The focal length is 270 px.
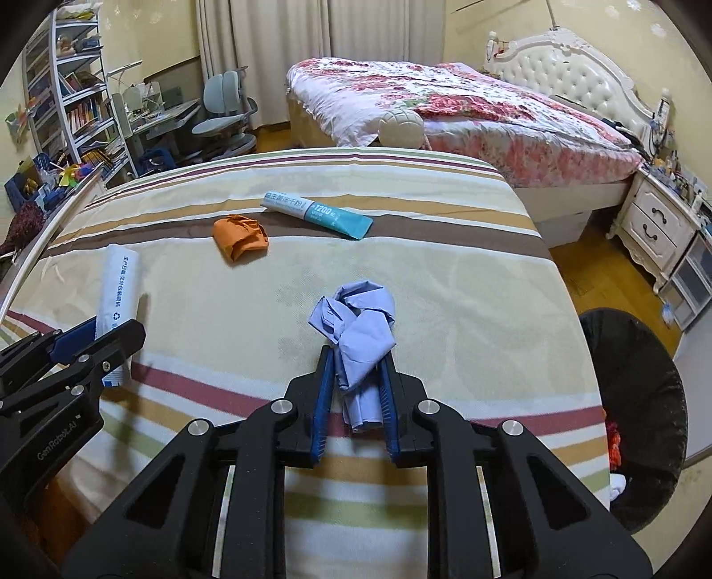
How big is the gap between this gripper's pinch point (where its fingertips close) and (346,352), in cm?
2.4

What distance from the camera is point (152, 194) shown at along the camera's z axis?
0.976 feet

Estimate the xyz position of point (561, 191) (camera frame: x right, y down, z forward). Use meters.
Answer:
(0.780, -0.367, 0.784)

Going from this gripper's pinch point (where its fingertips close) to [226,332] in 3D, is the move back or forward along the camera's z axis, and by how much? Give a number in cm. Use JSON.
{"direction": "forward", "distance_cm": 1.9}

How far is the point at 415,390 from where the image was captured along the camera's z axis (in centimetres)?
8.8

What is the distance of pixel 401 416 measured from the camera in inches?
2.99

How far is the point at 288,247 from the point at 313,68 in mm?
1724

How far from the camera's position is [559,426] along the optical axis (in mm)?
103

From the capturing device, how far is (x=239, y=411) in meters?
0.12

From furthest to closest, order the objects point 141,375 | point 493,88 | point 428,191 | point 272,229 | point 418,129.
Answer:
1. point 493,88
2. point 418,129
3. point 428,191
4. point 272,229
5. point 141,375

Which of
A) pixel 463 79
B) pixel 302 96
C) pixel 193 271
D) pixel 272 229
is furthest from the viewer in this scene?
pixel 463 79

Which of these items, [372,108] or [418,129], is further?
[372,108]

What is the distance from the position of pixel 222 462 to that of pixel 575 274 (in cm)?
145.8

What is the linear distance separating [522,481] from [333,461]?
82 millimetres

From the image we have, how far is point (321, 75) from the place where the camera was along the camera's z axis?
39.70 inches

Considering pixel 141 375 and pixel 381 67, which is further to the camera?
pixel 381 67

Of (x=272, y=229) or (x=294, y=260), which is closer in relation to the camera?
(x=294, y=260)

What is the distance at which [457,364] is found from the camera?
0.13 meters

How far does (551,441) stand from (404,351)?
0.321 feet

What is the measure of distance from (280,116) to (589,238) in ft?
9.32

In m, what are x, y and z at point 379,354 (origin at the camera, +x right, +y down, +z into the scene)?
(0.009, 0.027, 0.108)

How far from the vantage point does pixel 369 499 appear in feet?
0.30

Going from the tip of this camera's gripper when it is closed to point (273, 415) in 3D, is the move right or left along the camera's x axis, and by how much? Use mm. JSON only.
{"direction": "left", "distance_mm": 26}

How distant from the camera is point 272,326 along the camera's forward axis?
0.494 ft

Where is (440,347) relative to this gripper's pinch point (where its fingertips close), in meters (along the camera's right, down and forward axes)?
(0.043, -0.005, 0.010)

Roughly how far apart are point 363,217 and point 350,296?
95 mm

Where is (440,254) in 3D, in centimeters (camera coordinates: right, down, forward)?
(5.9, -2.4, 18.7)
